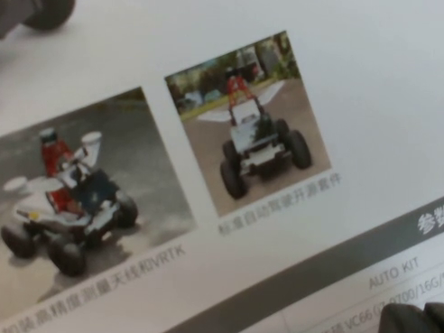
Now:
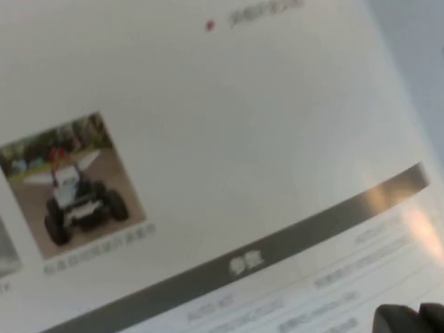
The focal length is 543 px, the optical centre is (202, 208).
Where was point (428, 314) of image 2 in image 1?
on the gripper
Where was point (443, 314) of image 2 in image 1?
on the gripper
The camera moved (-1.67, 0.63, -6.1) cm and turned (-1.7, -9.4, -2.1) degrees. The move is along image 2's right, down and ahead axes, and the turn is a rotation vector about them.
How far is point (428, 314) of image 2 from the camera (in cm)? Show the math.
Match in image 1: it moves with the camera, so can't triangulate
Depth ≈ 10.4 cm
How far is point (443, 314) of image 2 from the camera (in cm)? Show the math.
Match in image 1: it moves with the camera, so can't triangulate
Depth ≈ 10.5 cm
